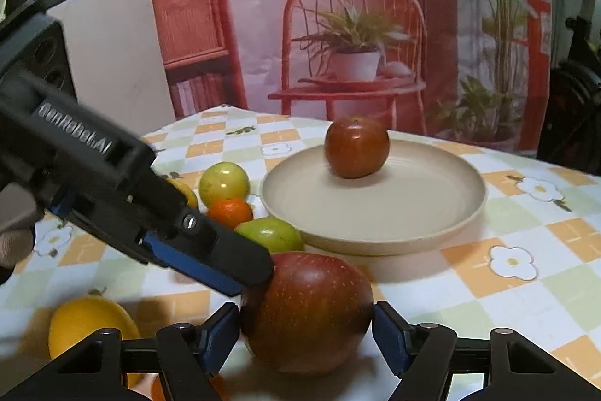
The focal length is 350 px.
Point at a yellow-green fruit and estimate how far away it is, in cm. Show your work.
Position in the image: (225, 180)
Opposite edges: (198, 189), (248, 177)
Size in pixels = √((248 − 198)² + (189 − 177)²) = 51 px
Real size ≈ 4.5 cm
Depth = focal length × real size ÷ size in pixels = 350 × 4.5 ÷ 51 = 30.9 cm
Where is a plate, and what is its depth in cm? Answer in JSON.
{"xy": [428, 192], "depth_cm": 29.5}
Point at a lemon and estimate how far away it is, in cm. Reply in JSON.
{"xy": [80, 317], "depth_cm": 14.0}
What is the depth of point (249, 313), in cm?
13.0
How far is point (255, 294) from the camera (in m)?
0.13
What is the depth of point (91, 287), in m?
0.24
